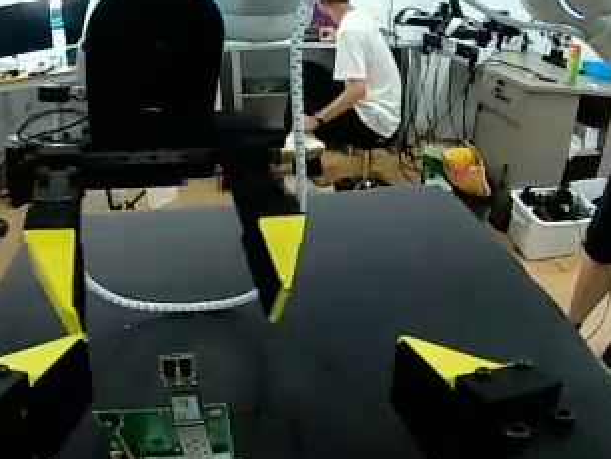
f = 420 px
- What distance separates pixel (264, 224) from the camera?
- 20.8 cm.
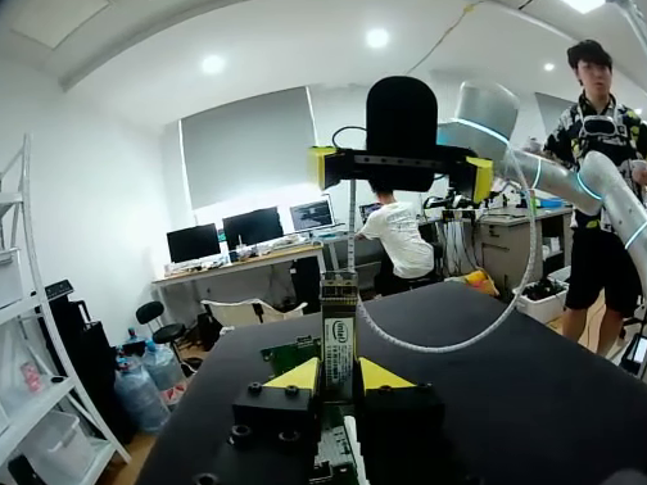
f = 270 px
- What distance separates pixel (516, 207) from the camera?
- 230.7 cm.
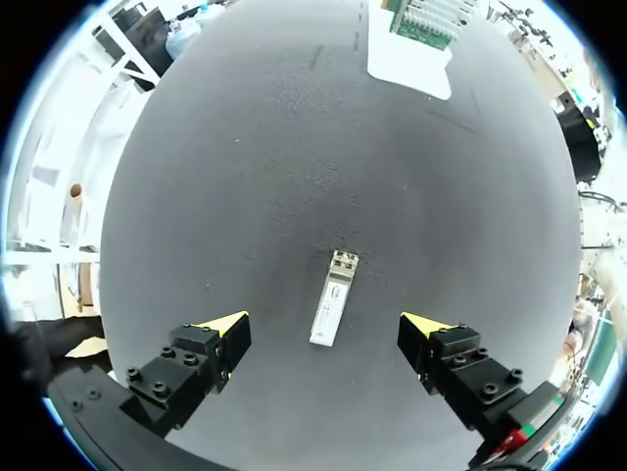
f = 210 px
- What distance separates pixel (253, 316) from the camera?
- 11.7 cm.
